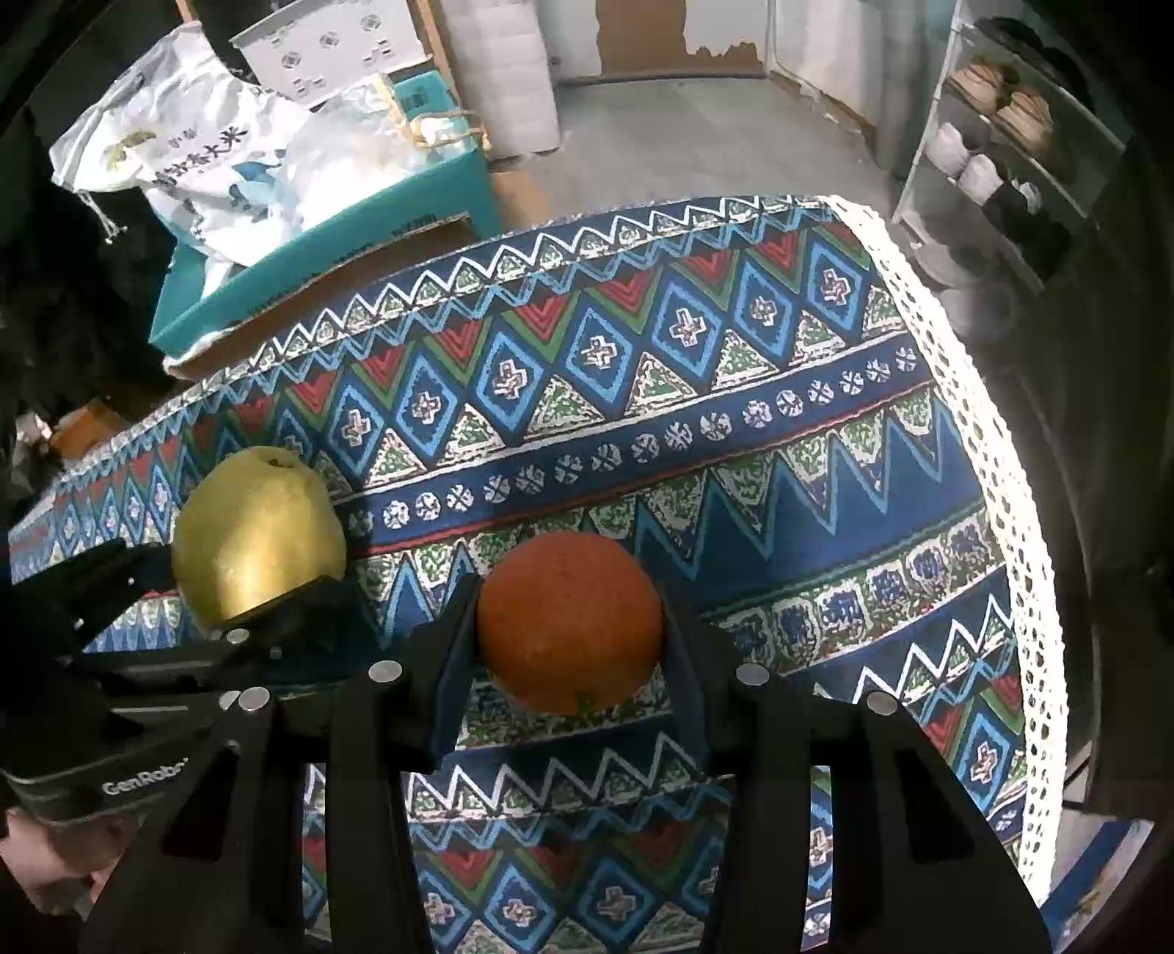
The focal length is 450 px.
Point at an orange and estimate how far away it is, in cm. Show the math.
Location: (569, 610)
Opposite edges: (478, 631), (661, 613)
Size in pixels = √((661 − 478)² + (631 − 613)²) = 184 px
True size ≈ 4.1 cm
Distance = focal length × true size / size in pixels = 450 × 4.1 / 184 = 10.0 cm
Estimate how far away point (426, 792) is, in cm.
13.2
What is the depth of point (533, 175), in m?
0.826
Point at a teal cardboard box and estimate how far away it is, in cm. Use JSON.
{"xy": [454, 187], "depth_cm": 29.6}
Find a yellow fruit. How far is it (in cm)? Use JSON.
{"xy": [258, 528], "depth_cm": 11.9}
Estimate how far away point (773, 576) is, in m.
0.139
